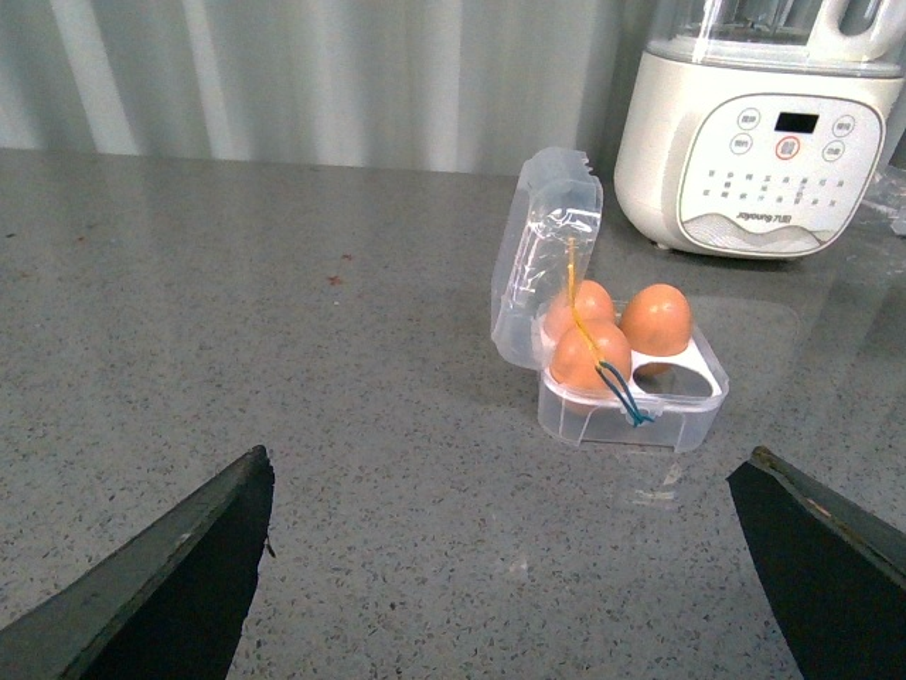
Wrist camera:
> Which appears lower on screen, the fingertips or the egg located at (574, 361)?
the fingertips
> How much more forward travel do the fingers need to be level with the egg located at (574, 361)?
6.8 inches
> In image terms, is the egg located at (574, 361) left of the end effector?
no
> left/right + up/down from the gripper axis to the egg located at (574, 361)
2.1 inches to the right, 3.3 inches down
